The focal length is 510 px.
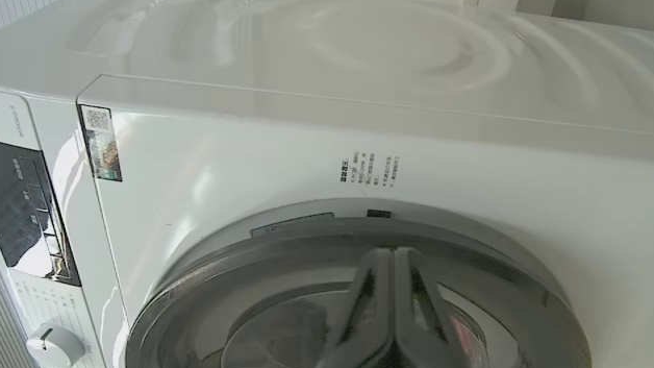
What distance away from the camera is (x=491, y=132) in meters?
0.418

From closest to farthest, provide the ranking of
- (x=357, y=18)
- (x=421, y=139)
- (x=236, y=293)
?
1. (x=421, y=139)
2. (x=236, y=293)
3. (x=357, y=18)

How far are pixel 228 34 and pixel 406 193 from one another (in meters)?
0.275

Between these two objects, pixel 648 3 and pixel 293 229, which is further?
pixel 648 3

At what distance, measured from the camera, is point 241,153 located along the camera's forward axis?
1.408 ft

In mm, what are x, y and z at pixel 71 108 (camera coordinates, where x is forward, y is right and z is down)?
(422, -200, -58)

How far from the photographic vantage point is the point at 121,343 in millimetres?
560

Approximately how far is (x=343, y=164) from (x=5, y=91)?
269 millimetres

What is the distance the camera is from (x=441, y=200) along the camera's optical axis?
17.09 inches

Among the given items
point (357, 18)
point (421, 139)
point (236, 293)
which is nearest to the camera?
point (421, 139)

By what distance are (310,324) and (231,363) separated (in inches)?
4.20

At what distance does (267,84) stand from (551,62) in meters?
0.349

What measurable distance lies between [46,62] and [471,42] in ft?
1.499

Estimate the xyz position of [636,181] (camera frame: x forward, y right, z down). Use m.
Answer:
(0.407, 0.258, -0.003)

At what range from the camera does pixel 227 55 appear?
51.3 centimetres

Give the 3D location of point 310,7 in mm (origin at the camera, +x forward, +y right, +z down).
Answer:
(702, -23, -234)

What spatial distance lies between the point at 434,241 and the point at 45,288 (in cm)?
39.9

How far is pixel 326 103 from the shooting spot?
1.441ft

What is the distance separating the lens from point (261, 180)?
0.440 m

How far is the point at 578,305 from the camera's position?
0.481 metres

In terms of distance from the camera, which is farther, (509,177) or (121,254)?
(121,254)

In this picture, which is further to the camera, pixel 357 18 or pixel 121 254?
pixel 357 18

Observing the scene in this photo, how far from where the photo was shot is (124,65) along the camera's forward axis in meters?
0.473
